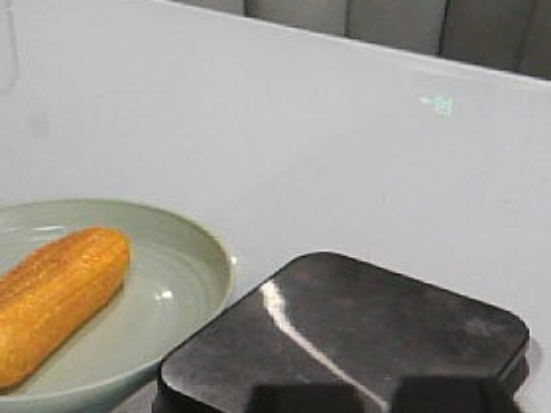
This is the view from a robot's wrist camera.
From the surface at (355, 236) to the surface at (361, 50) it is 0.40 m.
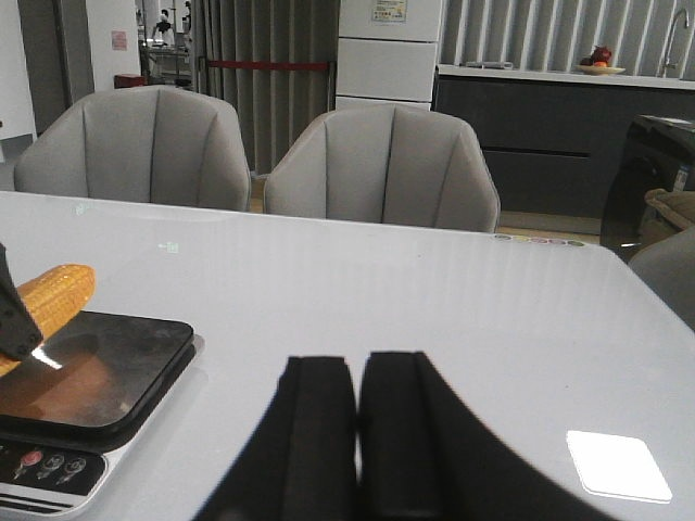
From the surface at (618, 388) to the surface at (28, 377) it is 0.48 m.
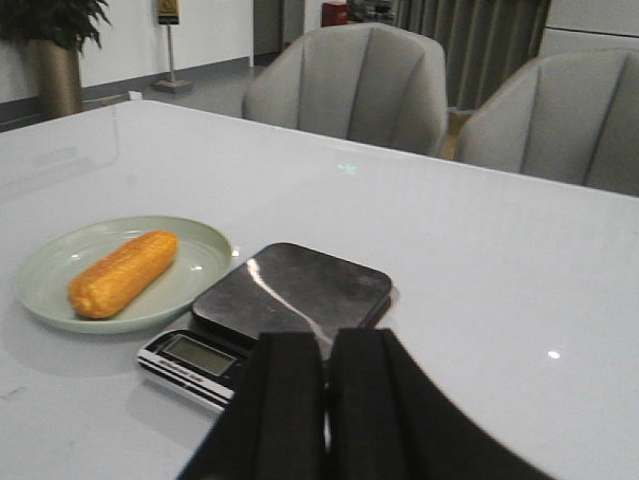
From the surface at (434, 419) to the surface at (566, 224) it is 0.68 m.
